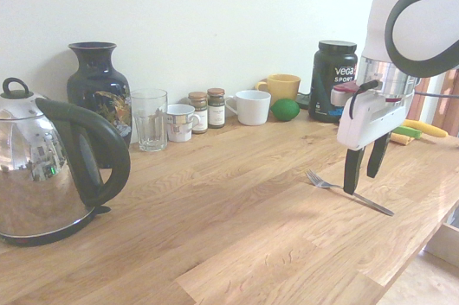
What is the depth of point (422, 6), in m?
0.359
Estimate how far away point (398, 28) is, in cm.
37.9
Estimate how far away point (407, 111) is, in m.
0.617
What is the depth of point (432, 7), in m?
0.353
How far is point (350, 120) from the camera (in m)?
0.491
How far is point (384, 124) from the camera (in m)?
0.556
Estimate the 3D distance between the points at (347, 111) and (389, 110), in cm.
10.7
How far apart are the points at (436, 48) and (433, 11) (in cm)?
3.8
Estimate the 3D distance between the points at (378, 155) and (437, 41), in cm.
29.8
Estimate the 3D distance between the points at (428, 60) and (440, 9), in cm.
5.2
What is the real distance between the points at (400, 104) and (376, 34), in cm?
15.2
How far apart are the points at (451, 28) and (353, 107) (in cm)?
16.1
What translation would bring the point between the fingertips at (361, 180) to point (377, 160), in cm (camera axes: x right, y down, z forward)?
3.3, -3.6, 1.2
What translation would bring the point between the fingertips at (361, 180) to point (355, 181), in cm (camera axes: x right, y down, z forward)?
-2.6, -0.2, -4.9
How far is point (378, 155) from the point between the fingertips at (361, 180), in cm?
5.6
